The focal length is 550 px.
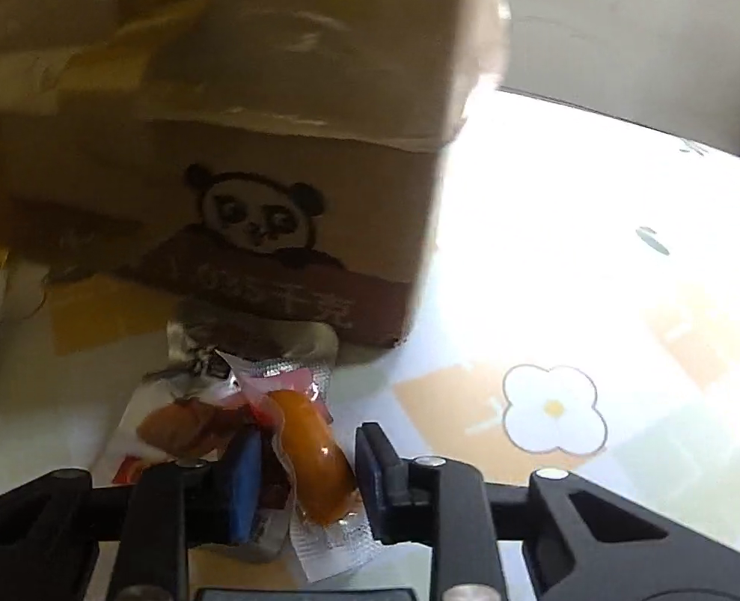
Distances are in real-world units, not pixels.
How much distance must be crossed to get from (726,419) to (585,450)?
6.9 centimetres

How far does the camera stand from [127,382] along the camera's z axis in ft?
0.59

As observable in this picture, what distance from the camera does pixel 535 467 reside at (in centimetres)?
17.0

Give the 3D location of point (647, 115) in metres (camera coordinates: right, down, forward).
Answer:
(0.832, -0.537, 1.436)

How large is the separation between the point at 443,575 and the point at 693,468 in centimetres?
15.3

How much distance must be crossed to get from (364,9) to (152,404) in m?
0.13

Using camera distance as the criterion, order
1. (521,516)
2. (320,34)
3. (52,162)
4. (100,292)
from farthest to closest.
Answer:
1. (100,292)
2. (52,162)
3. (320,34)
4. (521,516)

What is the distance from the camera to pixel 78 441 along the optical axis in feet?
0.54

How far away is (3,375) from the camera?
0.584ft

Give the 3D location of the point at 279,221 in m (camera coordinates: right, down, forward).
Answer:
(-0.027, -0.024, 0.166)

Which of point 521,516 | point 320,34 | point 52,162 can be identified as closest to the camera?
point 521,516

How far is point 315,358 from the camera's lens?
7.43 inches

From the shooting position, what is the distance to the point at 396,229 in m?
0.16

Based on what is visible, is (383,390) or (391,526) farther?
(383,390)

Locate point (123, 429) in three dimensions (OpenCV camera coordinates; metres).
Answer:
(-0.077, 0.041, 0.160)

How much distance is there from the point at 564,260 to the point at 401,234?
0.372ft

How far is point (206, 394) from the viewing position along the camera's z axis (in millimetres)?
161

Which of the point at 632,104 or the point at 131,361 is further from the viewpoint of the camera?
the point at 632,104

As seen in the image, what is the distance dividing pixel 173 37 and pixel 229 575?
0.474ft

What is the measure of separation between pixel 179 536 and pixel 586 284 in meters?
0.21

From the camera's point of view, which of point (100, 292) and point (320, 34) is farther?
point (100, 292)

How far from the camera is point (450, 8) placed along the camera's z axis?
11.2 centimetres

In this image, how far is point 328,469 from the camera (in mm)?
129
